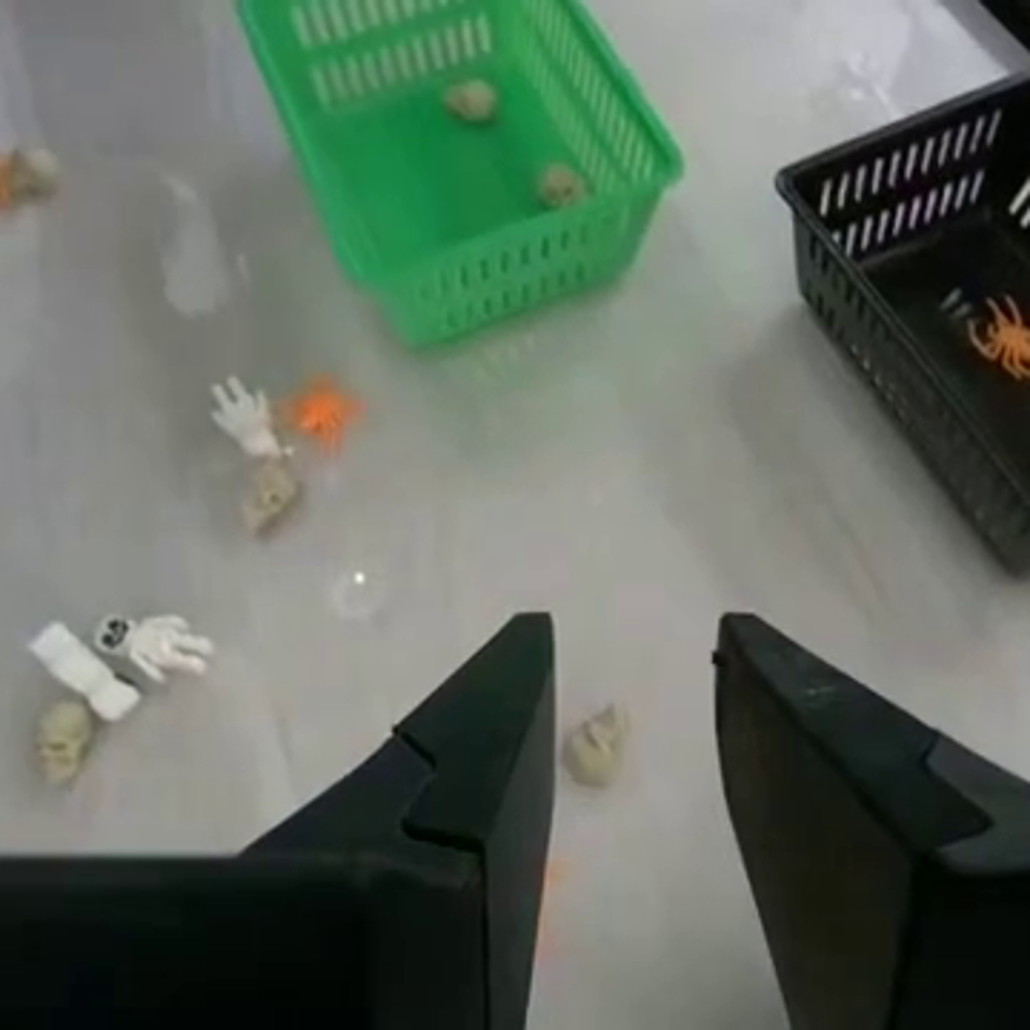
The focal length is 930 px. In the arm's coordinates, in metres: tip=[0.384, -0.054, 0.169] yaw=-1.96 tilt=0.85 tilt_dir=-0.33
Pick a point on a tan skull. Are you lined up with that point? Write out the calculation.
Tan skull: at (593, 748)
Where the gripper would land if it went straight down: (645, 859)
Offset right in the image ≈ -0.014 m
Offset up in the image ≈ 0.030 m
Image right, in the arm's axes = (cos(yaw), sin(yaw)) = (cos(-1.96), sin(-1.96)) = (-0.379, -0.925)
Image up, in the arm's axes = (-sin(yaw), cos(yaw)) = (0.925, -0.379)
Move = offset right · image right + offset up · image up = -0.014 · (-0.379, -0.925) + 0.030 · (0.925, -0.379) = (0.033, 0.002) m
New position = tip + move = (0.384, -0.054) + (0.033, 0.002) = (0.417, -0.052) m
Distance to move = √(0.033² + 0.002²) = 0.033 m
Lined up (within 0.02 m)? 0.033 ≥ 0.02, so no
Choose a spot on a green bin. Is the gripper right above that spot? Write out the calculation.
Green bin: at (473, 144)
Where the gripper would land if it went straight down: (645, 859)
Offset right in the image ≈ -0.059 m
Offset up in the image ≈ 0.268 m
Image right, in the arm's axes = (cos(yaw), sin(yaw)) = (cos(-1.96), sin(-1.96)) = (-0.379, -0.925)
Image up, in the arm's axes = (-sin(yaw), cos(yaw)) = (0.925, -0.379)
Move = offset right · image right + offset up · image up = -0.059 · (-0.379, -0.925) + 0.268 · (0.925, -0.379) = (0.270, -0.047) m
New position = tip + move = (0.384, -0.054) + (0.270, -0.047) = (0.654, -0.101) m
Distance to move = √(0.270² + (-0.047)²) = 0.274 m
Lined up (within 0.02 m)? 0.274 ≥ 0.02, so no
